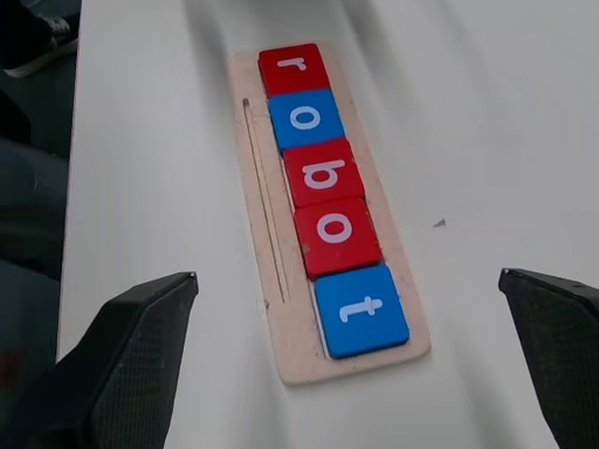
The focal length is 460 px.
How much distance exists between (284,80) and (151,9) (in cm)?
9.0

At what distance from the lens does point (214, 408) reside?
0.154 metres

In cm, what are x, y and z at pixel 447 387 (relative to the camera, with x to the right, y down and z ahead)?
(5.2, 5.7, 15.8)

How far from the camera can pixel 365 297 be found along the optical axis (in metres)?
0.162

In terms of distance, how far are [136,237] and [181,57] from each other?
0.096m

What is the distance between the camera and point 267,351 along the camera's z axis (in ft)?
0.535

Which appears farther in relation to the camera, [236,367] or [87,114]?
[87,114]

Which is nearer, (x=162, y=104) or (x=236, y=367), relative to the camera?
(x=236, y=367)

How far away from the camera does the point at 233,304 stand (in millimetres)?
171

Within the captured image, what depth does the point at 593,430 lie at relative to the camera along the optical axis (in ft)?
0.229

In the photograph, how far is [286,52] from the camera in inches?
8.49

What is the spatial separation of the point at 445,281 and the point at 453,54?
0.121 m

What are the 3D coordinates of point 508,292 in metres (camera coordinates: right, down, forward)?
(0.046, 0.015, 0.101)

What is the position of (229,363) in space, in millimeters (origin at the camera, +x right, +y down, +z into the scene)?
(-25, 49, 161)

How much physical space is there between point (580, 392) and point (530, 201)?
136 millimetres

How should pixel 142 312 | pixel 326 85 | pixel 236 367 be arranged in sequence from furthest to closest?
pixel 326 85 > pixel 236 367 > pixel 142 312

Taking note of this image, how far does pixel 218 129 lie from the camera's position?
207mm

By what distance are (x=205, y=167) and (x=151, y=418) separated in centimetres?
13.6

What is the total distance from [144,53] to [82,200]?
0.272 feet

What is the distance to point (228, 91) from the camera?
212 mm

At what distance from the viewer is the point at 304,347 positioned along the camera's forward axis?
0.159 m

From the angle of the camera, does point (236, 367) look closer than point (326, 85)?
Yes

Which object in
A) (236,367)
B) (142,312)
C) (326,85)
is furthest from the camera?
(326,85)
